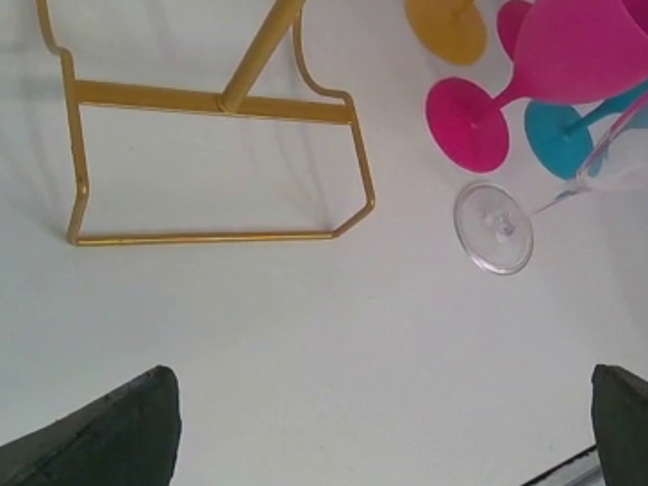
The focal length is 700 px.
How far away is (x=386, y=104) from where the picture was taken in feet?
1.568

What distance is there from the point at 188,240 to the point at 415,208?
0.156 meters

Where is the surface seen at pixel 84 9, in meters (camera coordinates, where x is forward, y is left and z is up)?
(0.399, 0.128, 0.125)

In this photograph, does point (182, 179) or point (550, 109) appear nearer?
point (182, 179)

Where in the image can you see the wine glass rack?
(211, 102)

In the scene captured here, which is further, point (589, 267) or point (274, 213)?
point (589, 267)

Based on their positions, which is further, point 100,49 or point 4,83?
point 100,49

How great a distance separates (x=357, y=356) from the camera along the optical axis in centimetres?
40.2

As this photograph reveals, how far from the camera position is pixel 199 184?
0.394 metres

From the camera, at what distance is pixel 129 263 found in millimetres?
362

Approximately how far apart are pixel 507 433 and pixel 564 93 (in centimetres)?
21.4

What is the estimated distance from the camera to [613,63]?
372 mm

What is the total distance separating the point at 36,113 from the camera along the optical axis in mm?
368

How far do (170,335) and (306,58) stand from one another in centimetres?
20.4

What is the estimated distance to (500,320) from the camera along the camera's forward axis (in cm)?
46.0

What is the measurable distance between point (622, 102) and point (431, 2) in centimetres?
16.0

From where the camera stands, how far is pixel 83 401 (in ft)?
1.082

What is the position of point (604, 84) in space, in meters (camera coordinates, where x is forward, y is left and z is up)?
(0.390, -0.160, 0.090)
